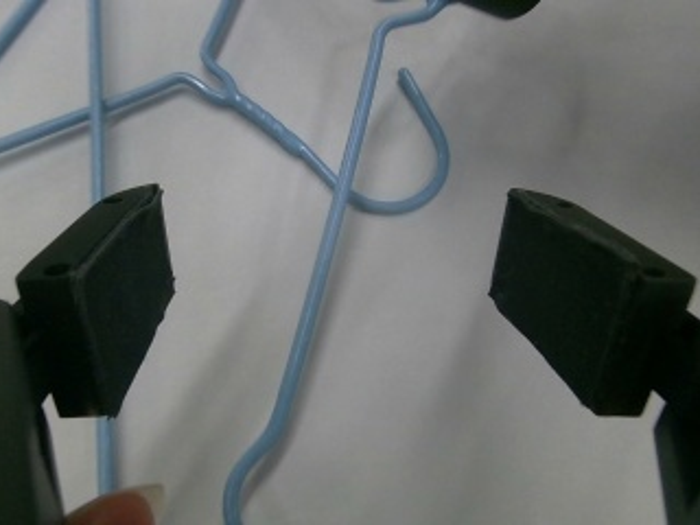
For the log: distance between the hook located at (x=434, y=191) and the spot at (x=246, y=261)?
(a) 18 mm
(b) 9 mm
(c) 73 mm
(d) 36 mm
-> c
What distance separates the hook located at (x=434, y=191) from the camera?
(a) 81 mm
(b) 176 mm
(c) 383 mm
(d) 37 mm
-> b
So which is further, the spot at (x=488, y=327) or the spot at (x=213, y=486)?
(a) the spot at (x=213, y=486)
(b) the spot at (x=488, y=327)
-> b
